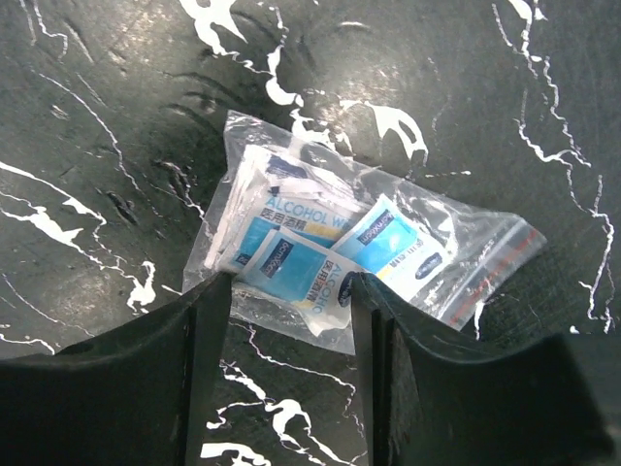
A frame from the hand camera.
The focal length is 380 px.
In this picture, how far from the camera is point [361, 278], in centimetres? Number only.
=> 13.5
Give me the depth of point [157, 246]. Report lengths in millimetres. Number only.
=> 142
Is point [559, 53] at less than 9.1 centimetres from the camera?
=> No.
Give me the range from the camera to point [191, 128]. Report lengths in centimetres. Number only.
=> 12.5
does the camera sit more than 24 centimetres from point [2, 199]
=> No.
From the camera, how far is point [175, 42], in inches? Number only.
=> 4.5
